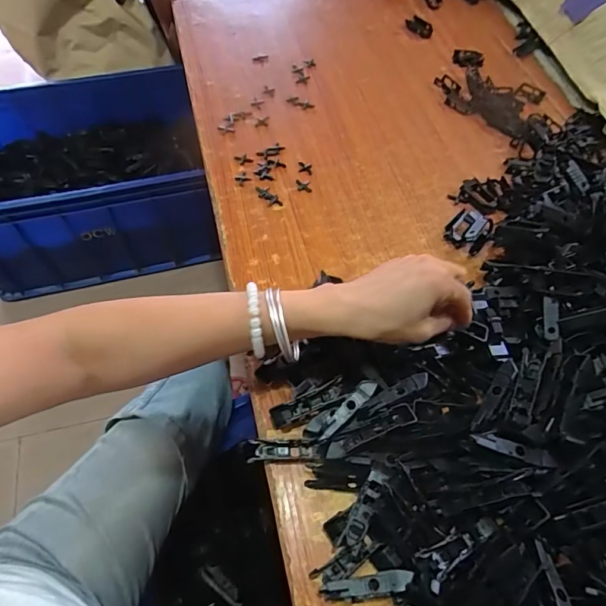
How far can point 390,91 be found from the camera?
0.64 metres

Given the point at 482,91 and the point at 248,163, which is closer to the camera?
the point at 248,163

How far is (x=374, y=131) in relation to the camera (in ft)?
1.95

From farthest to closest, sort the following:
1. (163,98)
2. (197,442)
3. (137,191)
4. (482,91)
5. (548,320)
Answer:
(163,98) > (137,191) > (482,91) > (197,442) > (548,320)

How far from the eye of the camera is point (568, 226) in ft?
1.39

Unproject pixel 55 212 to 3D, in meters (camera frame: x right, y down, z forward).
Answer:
(-0.510, -0.187, 0.909)

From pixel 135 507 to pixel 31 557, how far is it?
0.09 m

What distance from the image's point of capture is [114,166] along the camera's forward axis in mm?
1070

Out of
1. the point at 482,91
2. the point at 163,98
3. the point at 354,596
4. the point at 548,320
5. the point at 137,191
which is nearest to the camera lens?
the point at 354,596

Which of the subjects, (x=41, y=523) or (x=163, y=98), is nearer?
(x=41, y=523)

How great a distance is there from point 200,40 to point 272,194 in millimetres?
333

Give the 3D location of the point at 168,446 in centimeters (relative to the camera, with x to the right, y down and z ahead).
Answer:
(-15.4, 16.4, 50.3)

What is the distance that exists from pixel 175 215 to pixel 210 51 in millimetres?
419

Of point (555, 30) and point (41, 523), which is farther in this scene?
point (555, 30)

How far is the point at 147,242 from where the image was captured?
41.40 inches

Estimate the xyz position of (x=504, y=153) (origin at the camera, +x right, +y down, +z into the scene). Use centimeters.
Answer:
(26.2, -19.4, 57.3)

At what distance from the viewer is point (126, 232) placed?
3.340 ft

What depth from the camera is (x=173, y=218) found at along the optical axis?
3.319ft

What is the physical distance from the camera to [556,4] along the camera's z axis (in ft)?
2.16

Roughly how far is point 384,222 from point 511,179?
17.7 cm

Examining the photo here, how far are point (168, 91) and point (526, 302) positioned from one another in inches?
40.19

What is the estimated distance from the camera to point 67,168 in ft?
3.52

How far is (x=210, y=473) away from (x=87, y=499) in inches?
14.40
